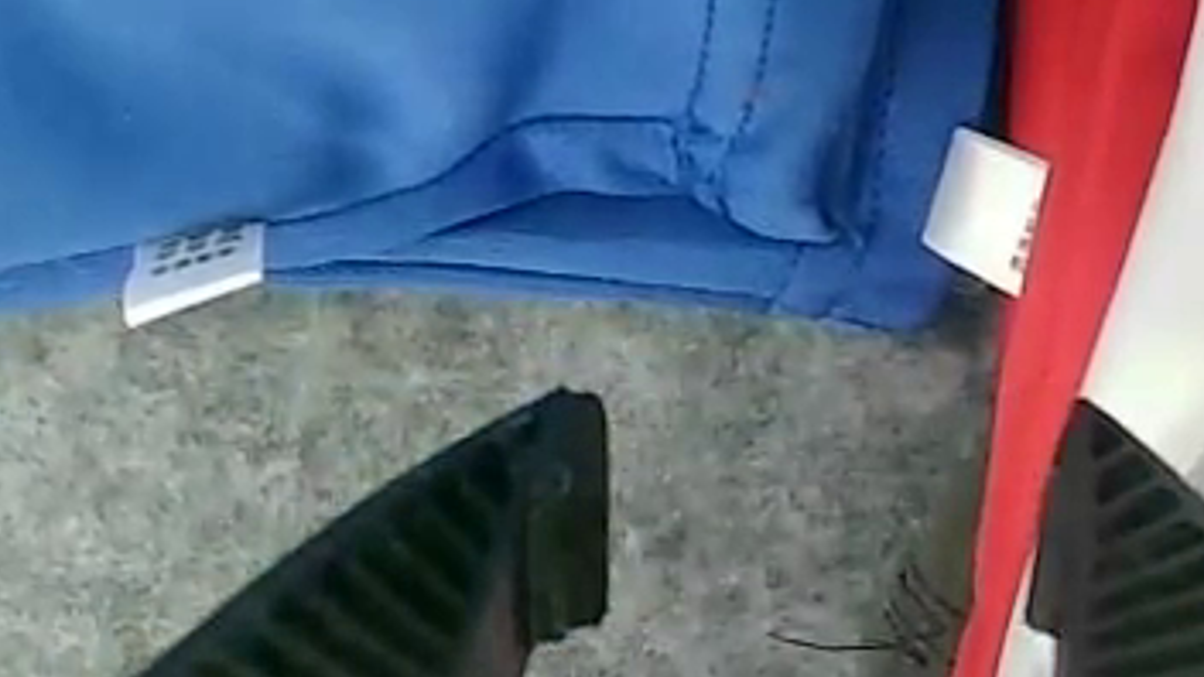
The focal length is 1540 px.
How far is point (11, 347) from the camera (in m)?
0.192
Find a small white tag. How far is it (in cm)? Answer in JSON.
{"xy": [993, 182], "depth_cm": 16.9}
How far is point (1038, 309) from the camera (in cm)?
16.1
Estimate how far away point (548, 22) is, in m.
0.163
